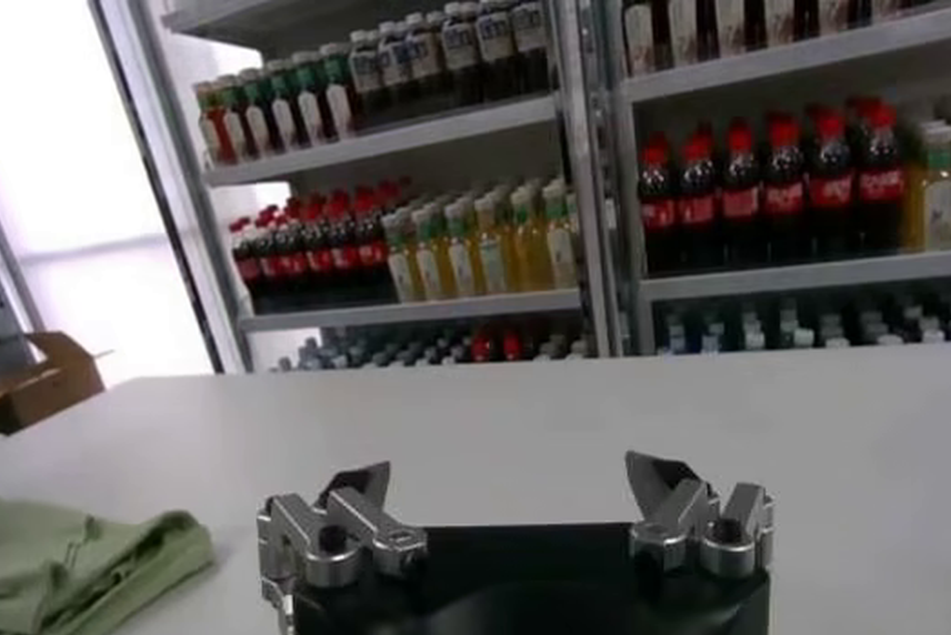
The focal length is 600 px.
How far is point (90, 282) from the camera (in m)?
2.618
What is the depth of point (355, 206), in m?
1.342
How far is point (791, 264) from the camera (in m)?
1.049
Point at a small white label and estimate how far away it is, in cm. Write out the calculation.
Position in the image: (939, 199)
Edge pixels: (940, 182), (940, 248)
Size in pixels = 248 - 182 = 66 px
Real size ≈ 10.4 cm
Depth = focal length * real size / size in pixels = 600 * 10.4 / 66 = 94.5 cm
